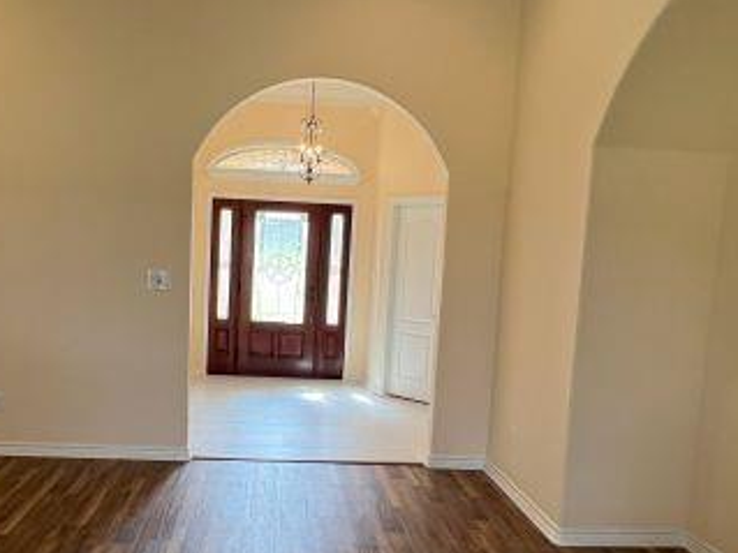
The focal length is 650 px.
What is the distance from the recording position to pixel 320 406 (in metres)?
6.64

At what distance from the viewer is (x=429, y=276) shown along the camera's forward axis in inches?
288

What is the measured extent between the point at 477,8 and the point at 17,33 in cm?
302

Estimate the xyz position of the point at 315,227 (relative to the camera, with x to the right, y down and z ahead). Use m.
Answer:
(-0.72, -0.59, 8.22)

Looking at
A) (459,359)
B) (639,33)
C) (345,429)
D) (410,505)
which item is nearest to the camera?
(639,33)

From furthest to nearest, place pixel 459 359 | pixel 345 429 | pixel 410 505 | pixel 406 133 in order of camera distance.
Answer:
pixel 406 133, pixel 345 429, pixel 459 359, pixel 410 505

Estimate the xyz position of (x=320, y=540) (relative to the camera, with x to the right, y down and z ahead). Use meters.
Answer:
(-0.27, 1.39, 3.31)

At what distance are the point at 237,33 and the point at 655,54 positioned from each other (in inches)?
98.9

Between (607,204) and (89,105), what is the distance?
3230 millimetres

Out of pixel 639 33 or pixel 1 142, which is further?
pixel 1 142

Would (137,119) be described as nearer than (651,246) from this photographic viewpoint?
No

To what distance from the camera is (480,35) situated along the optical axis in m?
4.53

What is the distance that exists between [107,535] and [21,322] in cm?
179

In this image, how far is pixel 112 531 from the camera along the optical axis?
3.20 metres

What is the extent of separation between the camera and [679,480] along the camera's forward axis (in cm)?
364

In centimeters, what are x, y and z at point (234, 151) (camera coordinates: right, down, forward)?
(-166, -148, 780)

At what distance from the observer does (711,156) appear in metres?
3.52

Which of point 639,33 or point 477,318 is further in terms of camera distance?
point 477,318

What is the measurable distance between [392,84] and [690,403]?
2620 mm

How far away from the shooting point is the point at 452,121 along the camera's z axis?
4.54 m

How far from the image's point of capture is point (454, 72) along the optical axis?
4521 mm

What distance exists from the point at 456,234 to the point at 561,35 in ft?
4.43

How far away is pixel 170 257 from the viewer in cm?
432
